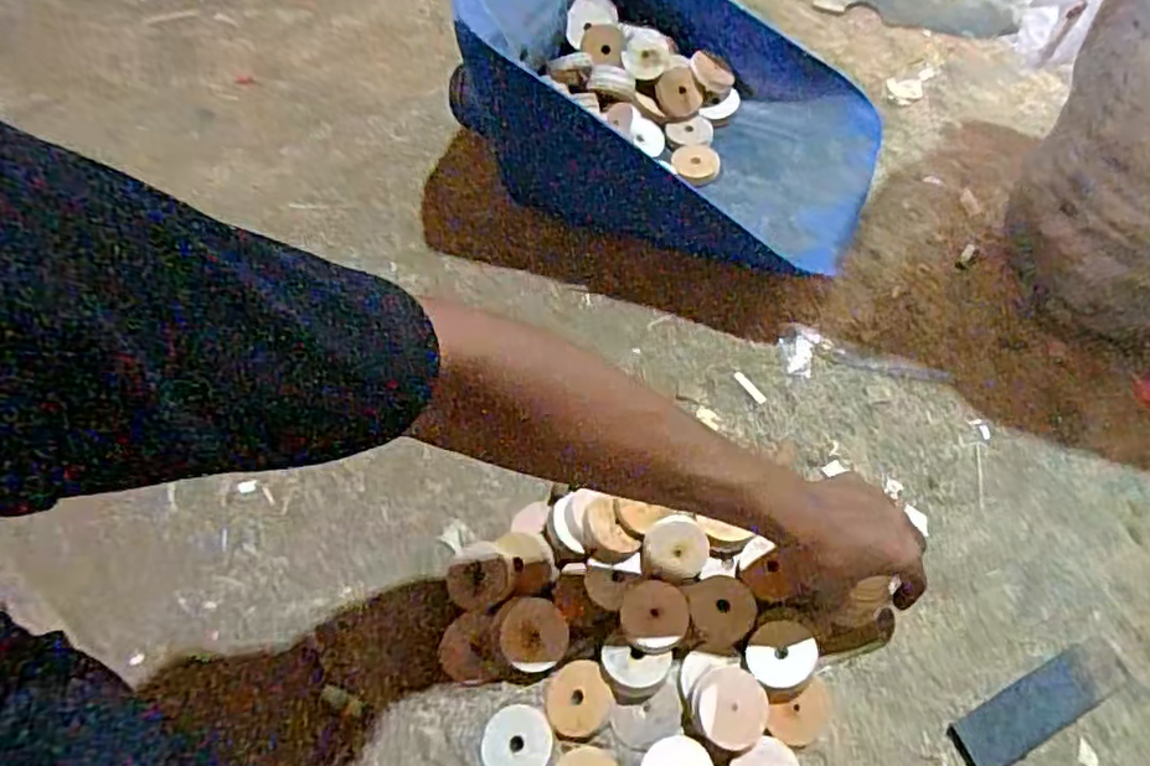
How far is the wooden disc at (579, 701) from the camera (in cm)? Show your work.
Edge pixels: (578, 660), (578, 743)
Real size ≈ 6.0 cm
Apparent size = 743 - 660 = 83 px
Focal length ≈ 740 px
Depth = focal length * real size / apparent size = 740 * 6.0 / 83 = 53.5 cm
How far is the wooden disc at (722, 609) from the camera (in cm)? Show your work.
Edge pixels: (722, 574), (722, 655)
Real size ≈ 6.3 cm
Apparent size = 655 - 574 = 81 px
Depth = focal length * real size / apparent size = 740 * 6.3 / 81 = 57.6 cm
